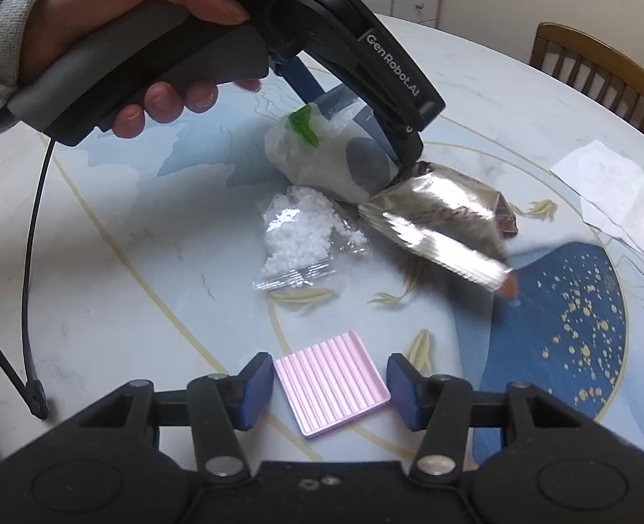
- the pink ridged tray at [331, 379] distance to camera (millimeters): 149
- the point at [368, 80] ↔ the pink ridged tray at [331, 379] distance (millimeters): 136
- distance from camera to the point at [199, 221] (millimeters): 231
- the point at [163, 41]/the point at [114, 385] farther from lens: point at [114, 385]
